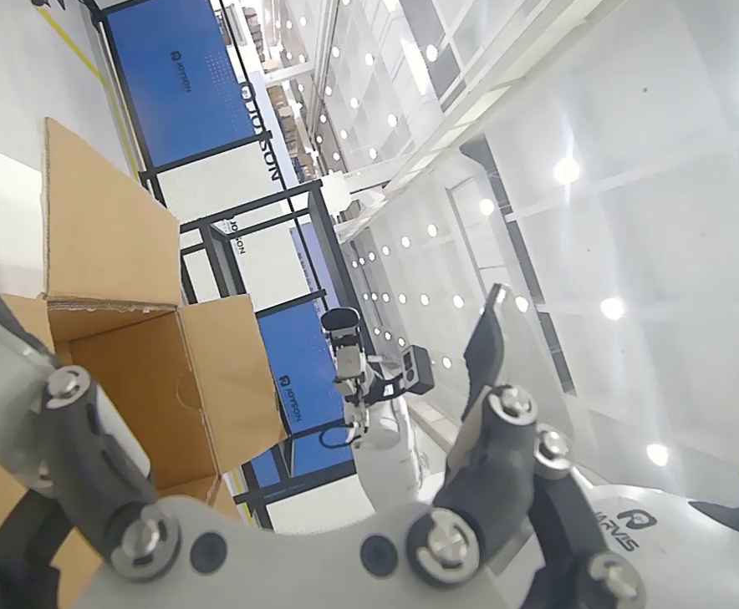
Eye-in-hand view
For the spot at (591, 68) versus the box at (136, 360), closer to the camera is the box at (136, 360).
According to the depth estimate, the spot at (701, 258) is 4.2 meters from the camera.
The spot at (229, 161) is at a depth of 3.3 meters.
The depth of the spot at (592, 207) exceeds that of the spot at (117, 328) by 4.3 meters.
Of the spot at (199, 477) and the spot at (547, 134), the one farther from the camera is the spot at (547, 134).
